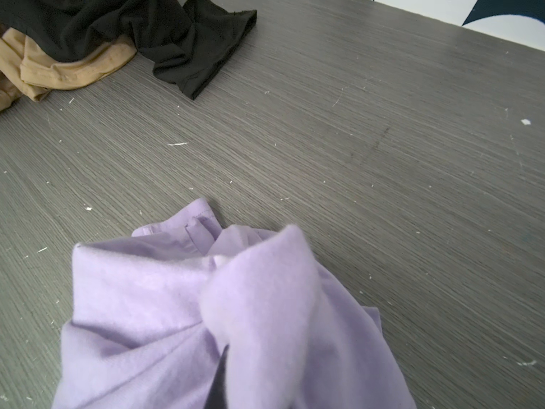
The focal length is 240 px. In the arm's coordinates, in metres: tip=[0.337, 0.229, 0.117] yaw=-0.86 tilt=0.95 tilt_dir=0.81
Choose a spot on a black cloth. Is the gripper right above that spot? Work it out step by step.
Black cloth: at (188, 38)
Where the gripper would land: (263, 352)
Offset right in the image ≈ -0.086 m
Offset up in the image ≈ 0.367 m
Image right, in the arm's axes = (cos(yaw), sin(yaw)) = (cos(-0.86), sin(-0.86)) = (0.652, -0.758)
Image up, in the arm's axes = (-sin(yaw), cos(yaw)) = (0.758, 0.652)
Move = offset right × image right + offset up × image up = -0.086 × (0.652, -0.758) + 0.367 × (0.758, 0.652) = (0.222, 0.304) m
Target = tip + move = (0.337, 0.229) + (0.222, 0.304) = (0.559, 0.533) m
Length of the move = √(0.222² + 0.304²) = 0.376 m
Lined up (within 0.02 m)? 0.376 ≥ 0.02, so no
